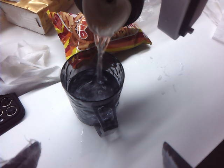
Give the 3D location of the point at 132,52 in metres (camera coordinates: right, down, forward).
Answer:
(0.038, -0.068, 0.341)

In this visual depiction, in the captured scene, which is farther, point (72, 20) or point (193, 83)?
point (193, 83)

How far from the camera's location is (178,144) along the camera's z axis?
251 millimetres

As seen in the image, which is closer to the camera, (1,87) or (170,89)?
(1,87)

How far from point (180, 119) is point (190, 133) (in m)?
0.03

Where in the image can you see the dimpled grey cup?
[93, 91]

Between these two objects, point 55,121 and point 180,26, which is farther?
point 55,121

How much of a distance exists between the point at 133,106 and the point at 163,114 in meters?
0.05

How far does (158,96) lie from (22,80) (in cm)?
23.5

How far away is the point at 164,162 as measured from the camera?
23.6 centimetres

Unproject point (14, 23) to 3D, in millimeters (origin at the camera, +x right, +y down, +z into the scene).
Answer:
(-223, -135, 353)

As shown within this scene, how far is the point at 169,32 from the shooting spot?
0.14 metres

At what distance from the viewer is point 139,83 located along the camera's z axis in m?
0.30

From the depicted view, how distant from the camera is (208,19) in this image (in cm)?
42.0

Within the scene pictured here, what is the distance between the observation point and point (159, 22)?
0.14m

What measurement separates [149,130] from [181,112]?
0.07 m

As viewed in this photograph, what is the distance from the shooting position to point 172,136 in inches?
10.11

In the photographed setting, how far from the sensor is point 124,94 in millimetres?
289
